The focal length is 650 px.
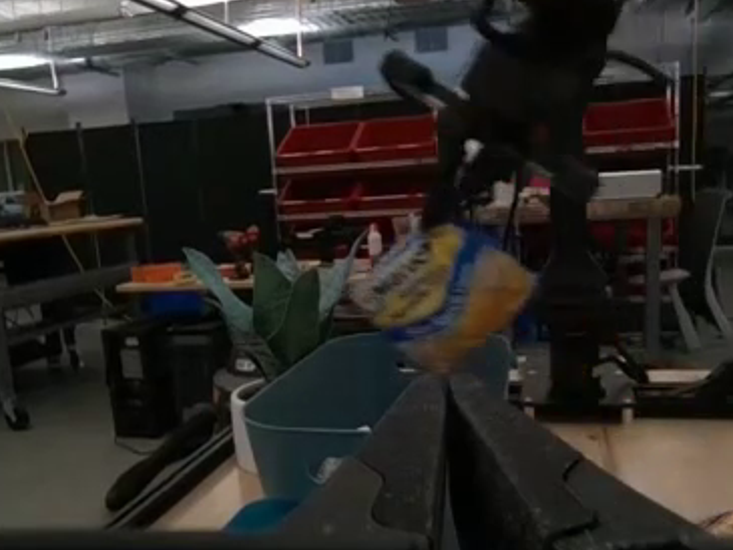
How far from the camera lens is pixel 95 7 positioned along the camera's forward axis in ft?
14.934

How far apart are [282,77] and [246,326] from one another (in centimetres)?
455.2

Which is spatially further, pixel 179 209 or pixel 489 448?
pixel 179 209

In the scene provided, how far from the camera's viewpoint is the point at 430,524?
0.199 feet

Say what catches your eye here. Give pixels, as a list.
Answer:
- blue-silver packet (438, 292)

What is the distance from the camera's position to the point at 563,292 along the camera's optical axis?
2.166 feet

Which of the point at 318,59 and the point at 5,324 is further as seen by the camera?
the point at 318,59

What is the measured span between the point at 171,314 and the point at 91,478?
28.30 inches

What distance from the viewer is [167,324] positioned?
106.88 inches

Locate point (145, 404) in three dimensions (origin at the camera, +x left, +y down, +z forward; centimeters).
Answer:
(91.3, 53.9, 271.5)

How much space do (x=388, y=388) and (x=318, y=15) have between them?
456.5cm

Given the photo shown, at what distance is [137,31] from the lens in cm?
478.9

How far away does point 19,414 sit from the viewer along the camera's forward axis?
301.3 cm

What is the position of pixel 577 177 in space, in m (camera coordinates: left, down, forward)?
(-0.150, -0.069, 0.457)

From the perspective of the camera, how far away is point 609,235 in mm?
2354

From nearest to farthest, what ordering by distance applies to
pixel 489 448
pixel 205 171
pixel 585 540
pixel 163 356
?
1. pixel 585 540
2. pixel 489 448
3. pixel 163 356
4. pixel 205 171

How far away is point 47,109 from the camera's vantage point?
4976 mm

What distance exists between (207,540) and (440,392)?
0.209 feet
